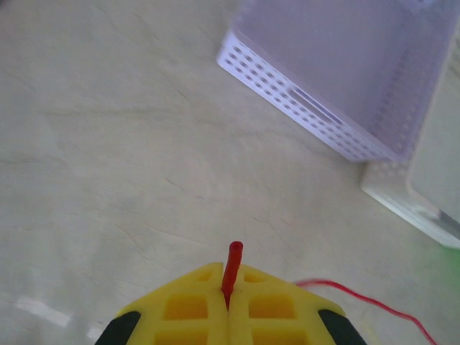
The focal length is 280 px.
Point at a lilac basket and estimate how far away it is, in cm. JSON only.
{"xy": [350, 67], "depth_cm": 41.9}
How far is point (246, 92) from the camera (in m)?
0.360
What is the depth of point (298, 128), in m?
0.381
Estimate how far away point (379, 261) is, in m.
0.403
